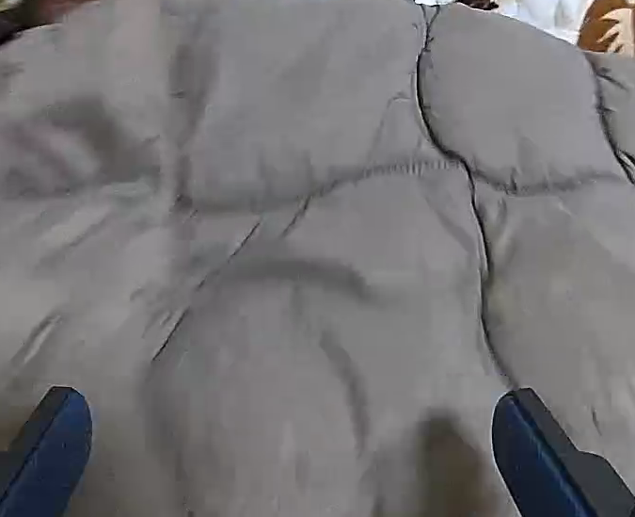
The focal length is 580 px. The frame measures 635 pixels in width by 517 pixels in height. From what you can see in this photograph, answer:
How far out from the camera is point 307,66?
0.629ft

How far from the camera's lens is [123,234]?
169 millimetres

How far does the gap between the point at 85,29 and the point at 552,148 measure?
0.577ft

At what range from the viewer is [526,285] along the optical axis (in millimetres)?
155

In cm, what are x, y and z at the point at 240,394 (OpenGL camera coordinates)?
(-1.8, -3.2, -13.3)

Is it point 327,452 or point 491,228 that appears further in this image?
point 491,228

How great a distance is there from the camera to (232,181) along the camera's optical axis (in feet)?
0.60

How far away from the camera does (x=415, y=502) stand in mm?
116

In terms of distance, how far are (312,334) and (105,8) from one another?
5.67 inches

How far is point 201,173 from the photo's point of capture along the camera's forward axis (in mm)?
183

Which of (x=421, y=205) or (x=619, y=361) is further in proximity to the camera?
(x=421, y=205)

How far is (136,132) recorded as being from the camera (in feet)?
0.60

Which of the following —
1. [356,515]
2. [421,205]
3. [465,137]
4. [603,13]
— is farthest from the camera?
[603,13]

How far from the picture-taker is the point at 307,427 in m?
0.13

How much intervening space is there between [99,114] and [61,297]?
0.229ft

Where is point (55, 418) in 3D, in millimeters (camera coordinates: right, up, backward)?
(-48, -30, -98)

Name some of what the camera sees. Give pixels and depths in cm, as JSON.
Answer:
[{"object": "grey-brown quilted padded garment", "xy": [343, 267], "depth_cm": 15.4}]

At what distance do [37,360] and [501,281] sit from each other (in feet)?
0.41
